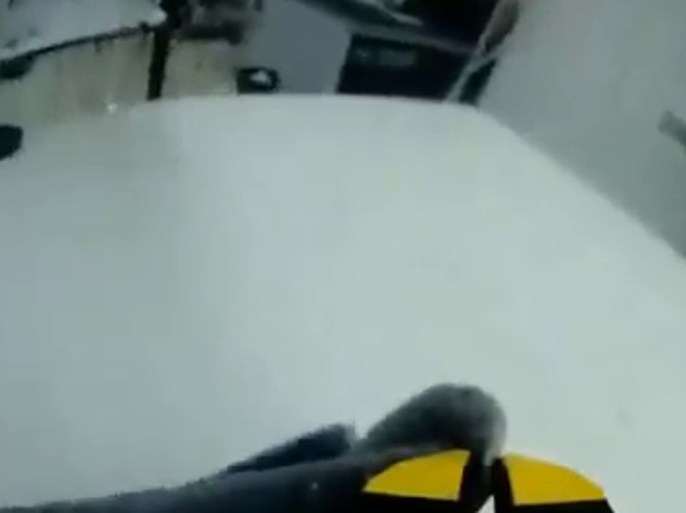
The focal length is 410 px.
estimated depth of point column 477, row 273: 17.1 in
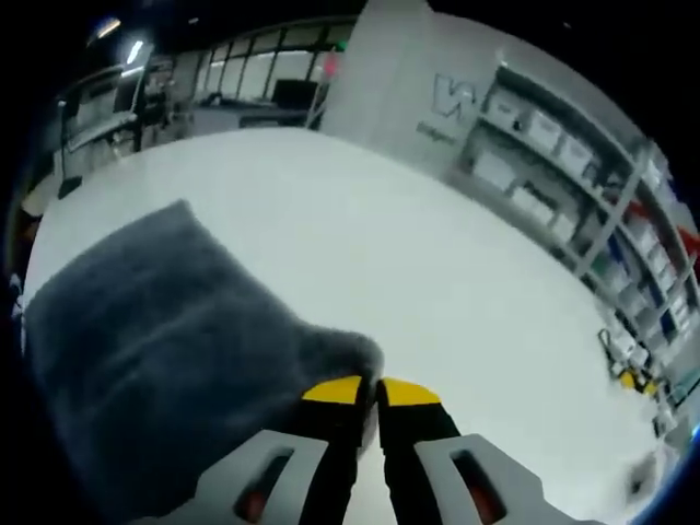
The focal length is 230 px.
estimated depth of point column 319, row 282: 9.7 in
